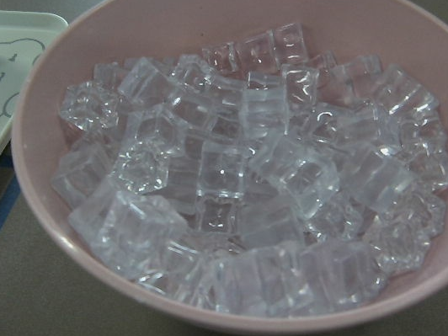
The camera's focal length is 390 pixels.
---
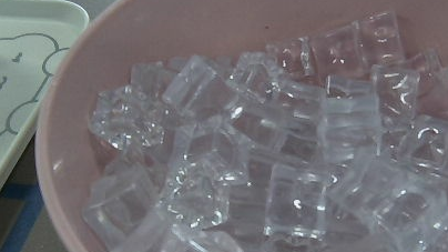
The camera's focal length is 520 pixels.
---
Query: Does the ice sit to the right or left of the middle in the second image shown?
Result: right
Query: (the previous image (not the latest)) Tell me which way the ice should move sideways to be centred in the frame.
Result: right
